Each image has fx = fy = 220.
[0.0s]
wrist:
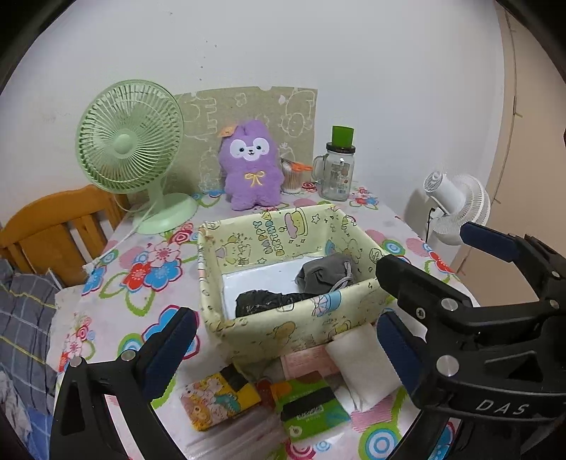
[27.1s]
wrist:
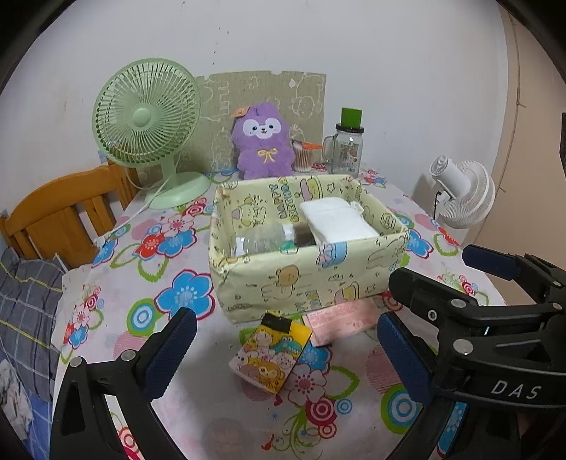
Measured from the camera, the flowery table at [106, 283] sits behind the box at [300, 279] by 7.0 centimeters.
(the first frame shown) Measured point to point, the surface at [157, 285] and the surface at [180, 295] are 4.8 centimeters apart.
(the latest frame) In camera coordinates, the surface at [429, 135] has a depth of 62.3 centimeters.
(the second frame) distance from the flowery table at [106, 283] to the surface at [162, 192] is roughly 26.2 centimeters
